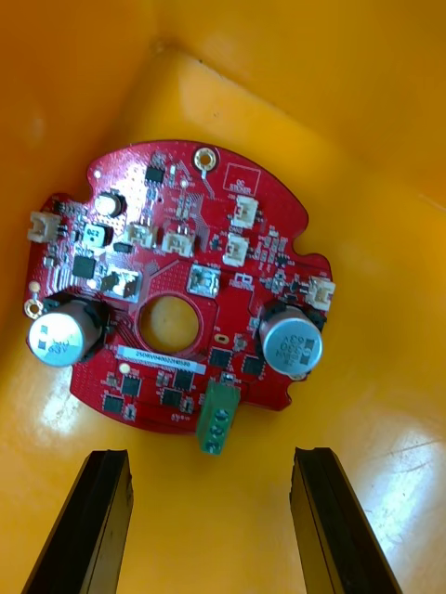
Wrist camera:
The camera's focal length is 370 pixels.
Question: What's the distance from my viewpoint to the tall capacitors at (294, 343) in cm? Roughly is fine.
Answer: 9

Question: Estimate depth: the green terminal block at (216, 423). Measure in cm. Roughly is fine.
Answer: 10

Question: Estimate the real-world distance between the green terminal block at (216, 423) and the spot at pixel (166, 32). Measure in cm. Roughly is fine.
Answer: 12

Question: Distance of the spot at pixel (87, 257) relative to the tall capacitors at (294, 343) in cm? Roughly is fine.
Answer: 6

Question: Estimate depth: the spot at pixel (117, 358). Measure in cm. Roughly is fine.
Answer: 11

